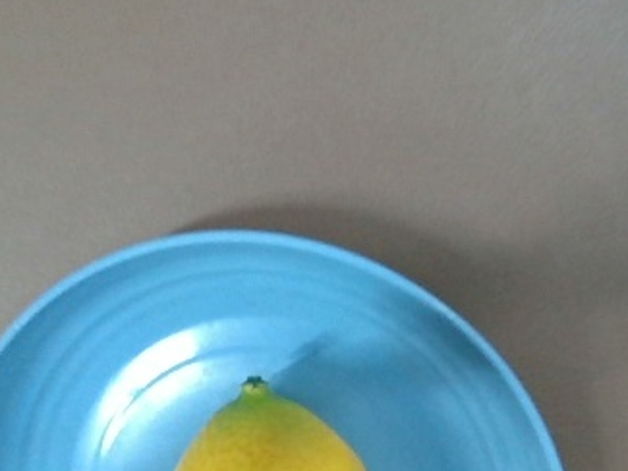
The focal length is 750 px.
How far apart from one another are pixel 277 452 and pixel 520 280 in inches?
3.61

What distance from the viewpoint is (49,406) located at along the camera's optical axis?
0.781 feet

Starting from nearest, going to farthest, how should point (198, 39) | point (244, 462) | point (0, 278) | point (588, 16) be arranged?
1. point (244, 462)
2. point (588, 16)
3. point (198, 39)
4. point (0, 278)

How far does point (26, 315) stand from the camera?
22.1 cm

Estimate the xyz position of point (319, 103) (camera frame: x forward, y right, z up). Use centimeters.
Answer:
(23.1, 0.2, 4.0)

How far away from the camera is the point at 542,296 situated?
8.91 inches

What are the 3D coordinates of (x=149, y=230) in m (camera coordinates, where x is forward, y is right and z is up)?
(0.246, -0.053, 0.001)

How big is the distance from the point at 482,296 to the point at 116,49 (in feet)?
0.449

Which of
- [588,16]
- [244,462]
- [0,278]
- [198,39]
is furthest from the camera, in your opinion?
[0,278]

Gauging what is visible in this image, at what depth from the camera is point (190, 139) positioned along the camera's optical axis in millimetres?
240

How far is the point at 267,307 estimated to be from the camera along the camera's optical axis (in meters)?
0.225

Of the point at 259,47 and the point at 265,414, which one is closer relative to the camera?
the point at 265,414

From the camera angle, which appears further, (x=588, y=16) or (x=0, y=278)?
(x=0, y=278)

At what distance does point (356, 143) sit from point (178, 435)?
10.8 cm

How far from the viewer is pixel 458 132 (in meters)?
0.225

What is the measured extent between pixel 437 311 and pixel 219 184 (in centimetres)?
8.2

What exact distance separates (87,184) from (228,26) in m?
0.068

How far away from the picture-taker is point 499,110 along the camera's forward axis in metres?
0.222

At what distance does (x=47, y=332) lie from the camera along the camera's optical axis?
22.7 centimetres

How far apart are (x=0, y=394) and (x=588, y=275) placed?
18.3cm

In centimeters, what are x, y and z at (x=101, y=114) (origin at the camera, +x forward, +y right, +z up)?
(24.4, -6.7, 3.8)

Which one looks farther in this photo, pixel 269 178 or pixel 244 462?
pixel 269 178

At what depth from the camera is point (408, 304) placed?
0.698ft
